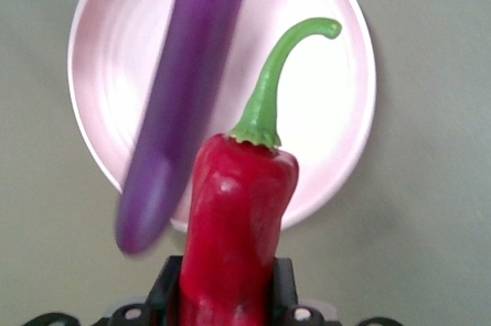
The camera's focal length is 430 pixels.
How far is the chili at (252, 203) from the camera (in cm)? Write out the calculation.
True size ≈ 3.0 cm
Edge pixels: (193, 191), (285, 211)
Apparent size = √((285 − 193)² + (211 − 191)²) = 94 px
Distance = focal length × true size ÷ apparent size = 430 × 3.0 ÷ 94 = 13.7 cm
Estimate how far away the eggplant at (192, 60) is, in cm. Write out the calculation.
True size ≈ 3.6 cm
Edge pixels: (161, 52), (223, 68)
Apparent size = √((223 − 161)² + (68 − 52)²) = 64 px
Distance = focal length × true size ÷ apparent size = 430 × 3.6 ÷ 64 = 24.2 cm
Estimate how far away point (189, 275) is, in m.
0.133
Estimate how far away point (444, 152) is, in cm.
26.1
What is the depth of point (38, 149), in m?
0.341
